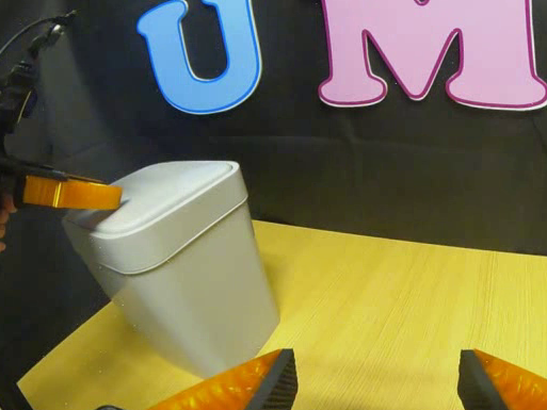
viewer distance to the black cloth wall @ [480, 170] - 469 millimetres
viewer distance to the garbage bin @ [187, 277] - 367 millimetres
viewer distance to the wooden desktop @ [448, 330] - 424 millimetres
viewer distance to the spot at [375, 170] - 591 millimetres
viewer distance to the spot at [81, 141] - 866 millimetres
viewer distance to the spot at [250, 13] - 539 millimetres
